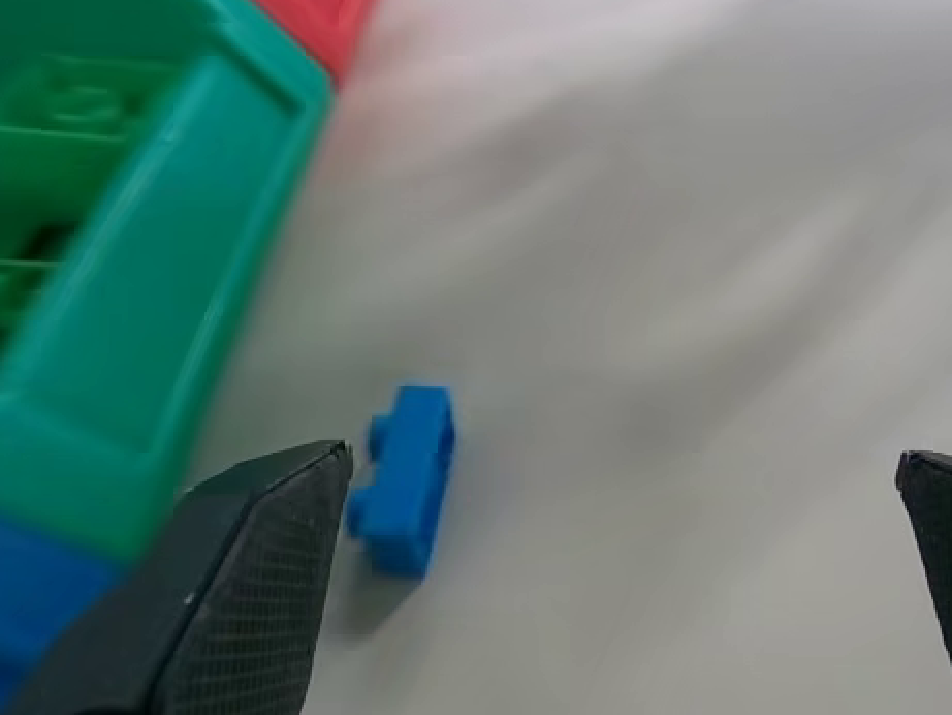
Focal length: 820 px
Prompt: From the image, estimate how long the blue block at <405, 476> really is. In centimetres, please.
Response: 4 cm

